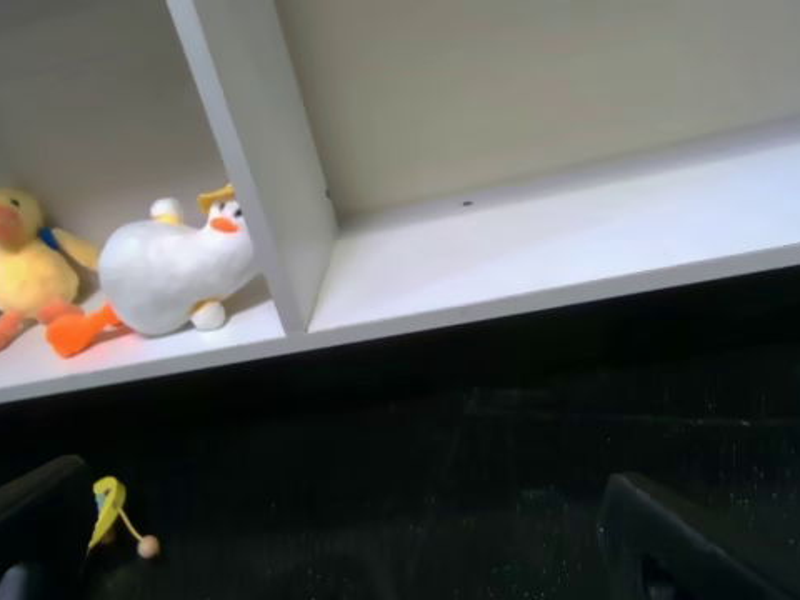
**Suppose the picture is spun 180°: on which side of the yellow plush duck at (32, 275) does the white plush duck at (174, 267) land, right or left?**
Left.

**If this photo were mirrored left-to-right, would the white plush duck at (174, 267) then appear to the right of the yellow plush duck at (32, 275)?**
No.

